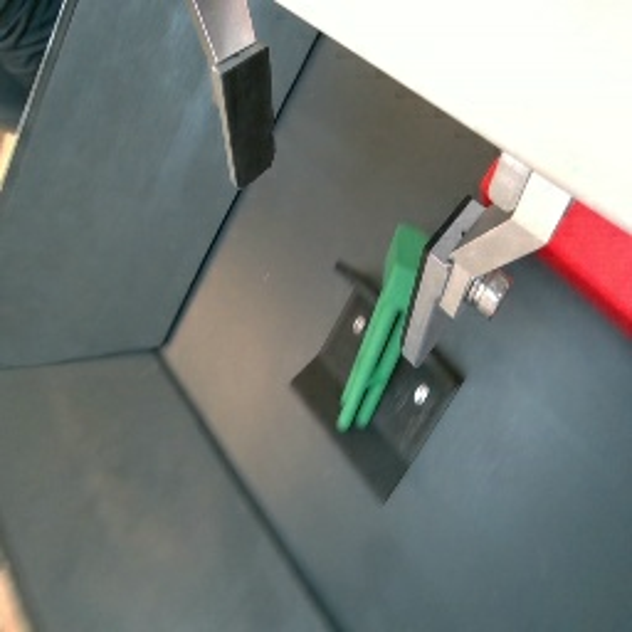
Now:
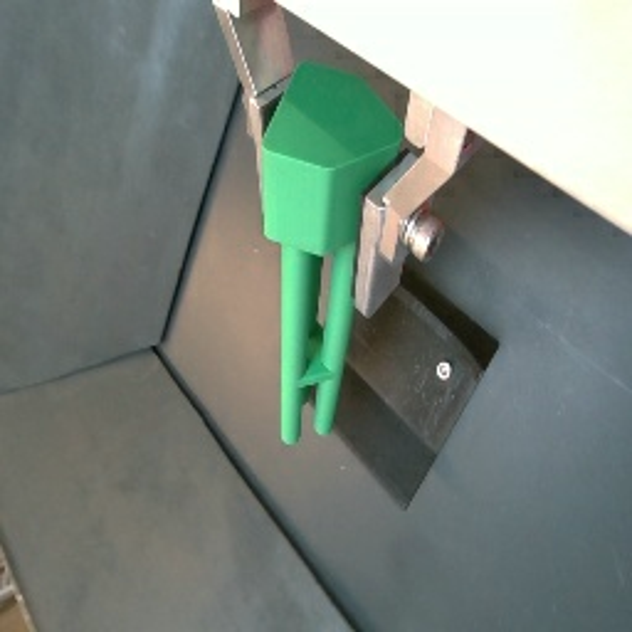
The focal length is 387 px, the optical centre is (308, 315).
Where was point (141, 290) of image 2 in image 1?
[153, 294]
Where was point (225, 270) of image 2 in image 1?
[235, 289]
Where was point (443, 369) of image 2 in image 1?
[420, 393]
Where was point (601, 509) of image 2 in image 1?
[532, 514]
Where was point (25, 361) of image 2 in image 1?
[28, 342]
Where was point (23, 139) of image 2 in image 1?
[71, 141]
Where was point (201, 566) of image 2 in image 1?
[189, 552]
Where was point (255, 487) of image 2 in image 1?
[242, 487]
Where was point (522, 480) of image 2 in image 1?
[476, 489]
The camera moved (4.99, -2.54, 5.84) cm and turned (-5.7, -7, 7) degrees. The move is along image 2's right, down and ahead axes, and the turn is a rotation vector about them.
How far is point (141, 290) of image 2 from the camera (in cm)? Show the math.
Same point in image 1: (153, 294)
Lens distortion: small
Corrected for the turn = (153, 294) rotated by (5.7, 7, -7) degrees = (201, 272)
Parallax in x = 201 - 141 = 60 px
Pixels from centre = 201 - 308 = -107 px
Depth = (focal length · move right - pixels from centre · move ahead) / parallax = (387 · 4.99 - (-107) · 5.84) / 60 = (1931.13 - (-624.88)) / 60 = 2556.01 / 60 = 42.6 cm
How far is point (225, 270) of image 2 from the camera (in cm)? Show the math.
Same point in image 1: (235, 289)
Lens distortion: small, but non-square pixels can throw off triangulation
Depth by eye ≈ 39.6 cm
